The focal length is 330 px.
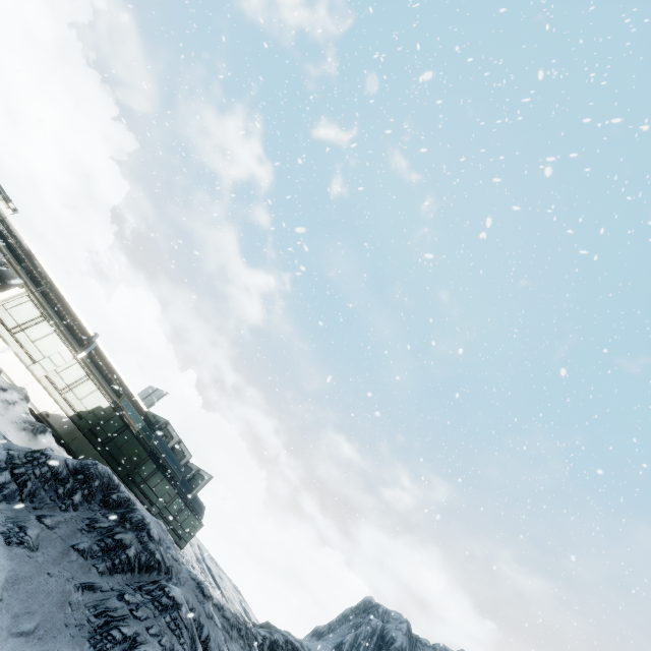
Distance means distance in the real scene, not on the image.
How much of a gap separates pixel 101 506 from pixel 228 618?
136 inches

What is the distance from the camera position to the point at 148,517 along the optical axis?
17.4 feet

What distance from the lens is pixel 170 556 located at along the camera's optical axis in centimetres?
530

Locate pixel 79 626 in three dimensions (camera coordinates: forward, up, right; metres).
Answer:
(3.23, -2.98, -2.44)

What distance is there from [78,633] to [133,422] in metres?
19.0

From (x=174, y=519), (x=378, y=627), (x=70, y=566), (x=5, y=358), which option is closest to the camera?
(x=70, y=566)

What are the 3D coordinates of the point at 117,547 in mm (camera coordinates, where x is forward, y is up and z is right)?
(4453, -3041, -2846)

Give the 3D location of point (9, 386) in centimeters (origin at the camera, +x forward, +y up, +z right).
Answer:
(1322, -246, -1283)

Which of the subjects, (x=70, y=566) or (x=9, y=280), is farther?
(x=9, y=280)

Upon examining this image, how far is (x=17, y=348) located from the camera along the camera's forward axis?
15.1m

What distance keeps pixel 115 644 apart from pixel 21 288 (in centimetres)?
1769

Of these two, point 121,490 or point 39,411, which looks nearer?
point 121,490

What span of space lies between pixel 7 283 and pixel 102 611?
17.3 meters

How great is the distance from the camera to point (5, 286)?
14.8 meters

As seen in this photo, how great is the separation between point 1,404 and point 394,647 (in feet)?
110

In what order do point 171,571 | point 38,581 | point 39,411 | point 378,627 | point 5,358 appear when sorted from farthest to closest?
point 378,627 > point 39,411 > point 5,358 > point 171,571 > point 38,581

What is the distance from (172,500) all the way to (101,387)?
8.84 m

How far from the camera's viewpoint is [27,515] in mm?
3914

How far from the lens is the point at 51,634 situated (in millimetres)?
2947

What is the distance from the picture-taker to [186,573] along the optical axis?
5410mm

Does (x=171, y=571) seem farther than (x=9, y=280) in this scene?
No

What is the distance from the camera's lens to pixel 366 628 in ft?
93.8

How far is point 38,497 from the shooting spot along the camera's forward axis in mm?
4207
